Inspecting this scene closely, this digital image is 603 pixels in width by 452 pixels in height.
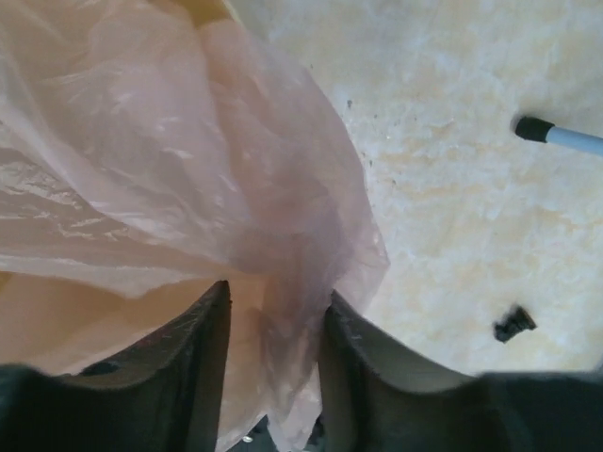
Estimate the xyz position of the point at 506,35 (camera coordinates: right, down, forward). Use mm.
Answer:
(169, -158, 343)

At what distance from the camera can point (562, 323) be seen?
46.2cm

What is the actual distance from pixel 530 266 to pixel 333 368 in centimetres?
40.4

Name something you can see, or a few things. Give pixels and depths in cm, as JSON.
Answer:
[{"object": "tripod leg", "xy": [599, 145], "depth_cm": 32.4}]

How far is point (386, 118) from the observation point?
35.8cm

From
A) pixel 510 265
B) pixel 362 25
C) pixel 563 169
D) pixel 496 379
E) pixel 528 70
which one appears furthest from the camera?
pixel 510 265

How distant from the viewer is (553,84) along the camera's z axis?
1.187 feet

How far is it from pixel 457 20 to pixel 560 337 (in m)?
0.362

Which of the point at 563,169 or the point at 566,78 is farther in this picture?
the point at 563,169

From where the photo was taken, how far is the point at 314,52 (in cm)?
33.3

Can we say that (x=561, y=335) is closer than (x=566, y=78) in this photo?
No

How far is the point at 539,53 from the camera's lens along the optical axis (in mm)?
350

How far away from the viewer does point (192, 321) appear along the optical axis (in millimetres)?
98

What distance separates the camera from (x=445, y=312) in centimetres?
44.0

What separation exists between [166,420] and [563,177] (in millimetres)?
436

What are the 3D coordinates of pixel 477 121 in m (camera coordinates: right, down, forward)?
(0.155, -0.092, 0.367)

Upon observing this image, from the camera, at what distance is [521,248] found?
1.380 ft
